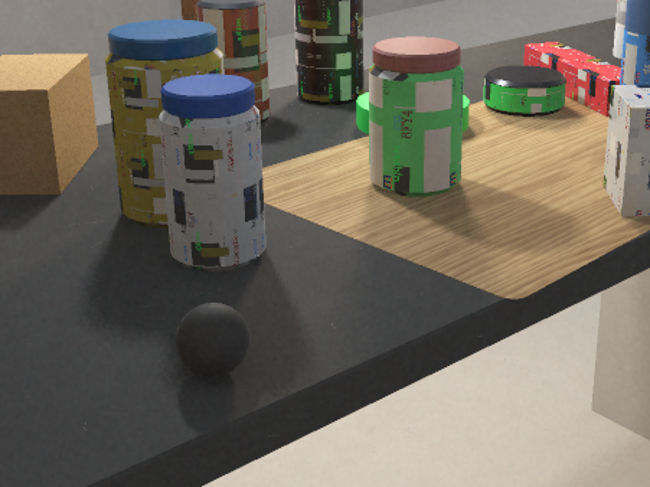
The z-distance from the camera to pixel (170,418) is 50.9 centimetres.
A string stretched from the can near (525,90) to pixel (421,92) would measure 26.4 centimetres.
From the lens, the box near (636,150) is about 71.6 centimetres away.
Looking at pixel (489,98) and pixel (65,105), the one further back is pixel (489,98).
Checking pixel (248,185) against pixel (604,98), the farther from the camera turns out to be pixel (604,98).
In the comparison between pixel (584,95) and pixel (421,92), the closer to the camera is pixel (421,92).
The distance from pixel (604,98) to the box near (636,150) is 28.0 centimetres.
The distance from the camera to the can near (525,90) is 97.3 centimetres.
